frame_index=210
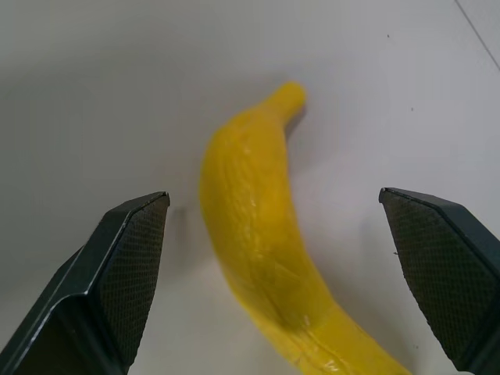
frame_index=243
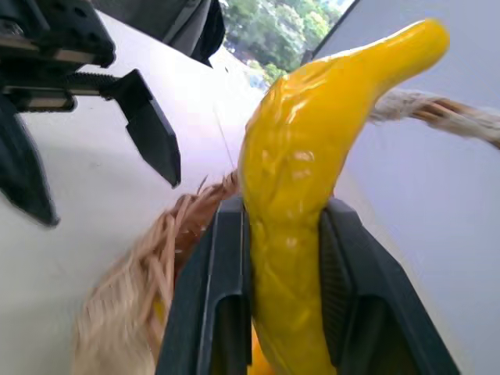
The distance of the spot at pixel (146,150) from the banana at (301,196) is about 135 millimetres.
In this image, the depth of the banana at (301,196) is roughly 72 millimetres.
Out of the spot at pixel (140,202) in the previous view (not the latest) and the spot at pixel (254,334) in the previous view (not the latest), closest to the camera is the spot at pixel (140,202) in the previous view (not the latest).
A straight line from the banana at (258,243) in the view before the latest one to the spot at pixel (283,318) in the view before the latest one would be 23 millimetres long.
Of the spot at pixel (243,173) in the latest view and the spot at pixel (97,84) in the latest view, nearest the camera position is the spot at pixel (243,173) in the latest view.
